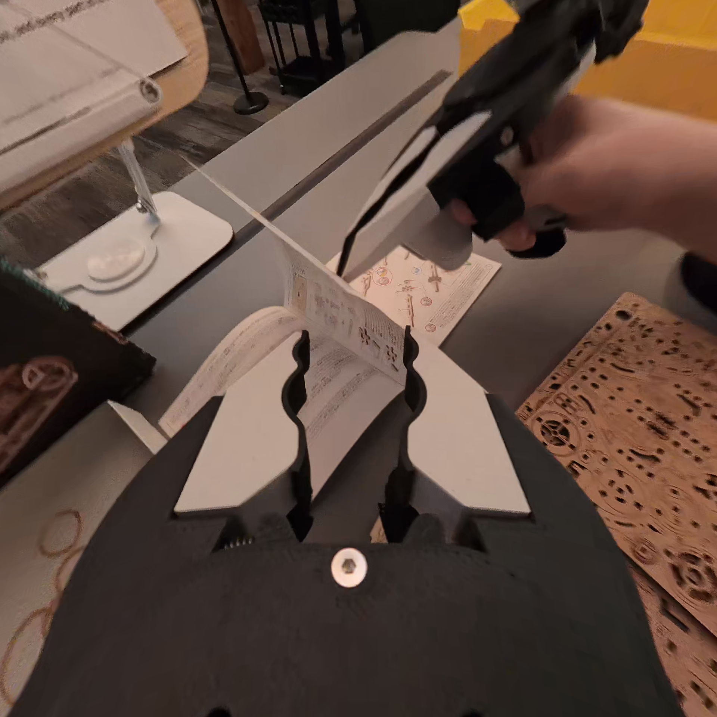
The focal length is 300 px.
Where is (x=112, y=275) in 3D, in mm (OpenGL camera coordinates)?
(-259, 88, -317)

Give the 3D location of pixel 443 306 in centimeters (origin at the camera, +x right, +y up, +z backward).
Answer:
(7.5, 4.6, -26.6)

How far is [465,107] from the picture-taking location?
161mm

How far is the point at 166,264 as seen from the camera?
0.329 meters

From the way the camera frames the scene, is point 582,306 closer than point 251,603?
No

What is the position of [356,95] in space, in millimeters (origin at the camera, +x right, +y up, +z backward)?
(-4, 411, -471)

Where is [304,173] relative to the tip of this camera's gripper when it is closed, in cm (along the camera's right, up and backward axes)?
(-6.8, 22.4, -23.4)

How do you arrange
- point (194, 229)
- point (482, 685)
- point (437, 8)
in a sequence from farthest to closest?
point (437, 8) → point (194, 229) → point (482, 685)

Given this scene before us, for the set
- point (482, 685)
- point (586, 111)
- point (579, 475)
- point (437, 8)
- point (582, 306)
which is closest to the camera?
point (482, 685)

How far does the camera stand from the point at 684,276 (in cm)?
25.0

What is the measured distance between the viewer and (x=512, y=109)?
123mm

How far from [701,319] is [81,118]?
46.3 cm

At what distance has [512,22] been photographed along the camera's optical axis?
0.285m

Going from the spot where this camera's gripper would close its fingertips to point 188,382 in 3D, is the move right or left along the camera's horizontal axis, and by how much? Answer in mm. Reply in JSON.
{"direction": "left", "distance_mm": 143}

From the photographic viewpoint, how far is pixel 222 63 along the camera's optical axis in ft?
8.176

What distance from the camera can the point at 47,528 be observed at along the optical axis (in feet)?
0.696

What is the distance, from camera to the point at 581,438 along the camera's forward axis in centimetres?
19.7

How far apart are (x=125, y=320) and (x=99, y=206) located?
2.060m

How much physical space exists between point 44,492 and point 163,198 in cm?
34.9

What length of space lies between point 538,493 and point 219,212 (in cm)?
42.3

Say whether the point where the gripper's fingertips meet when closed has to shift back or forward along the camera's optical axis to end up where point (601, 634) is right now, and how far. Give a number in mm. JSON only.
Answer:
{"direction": "back", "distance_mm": 107}

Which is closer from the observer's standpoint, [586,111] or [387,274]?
[586,111]

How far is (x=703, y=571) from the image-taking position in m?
0.160

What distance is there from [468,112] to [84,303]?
0.383m

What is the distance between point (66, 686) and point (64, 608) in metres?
0.012

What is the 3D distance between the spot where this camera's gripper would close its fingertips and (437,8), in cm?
108.2
